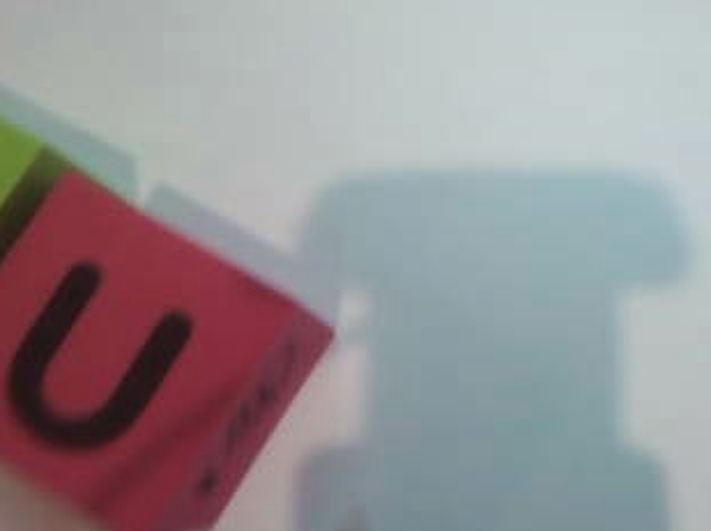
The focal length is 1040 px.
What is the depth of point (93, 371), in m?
0.187
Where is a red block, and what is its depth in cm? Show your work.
Location: (123, 364)
Edge pixels: (46, 486), (199, 246)
Apparent span = √((199 − 46)² + (486 − 246)²) = 285 px
Physical span ≈ 4.9 cm
Distance from the camera = focal length × physical span ÷ apparent span = 1040 × 4.9 ÷ 285 = 17.9 cm
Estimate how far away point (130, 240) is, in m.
0.192
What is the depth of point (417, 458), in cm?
22.9
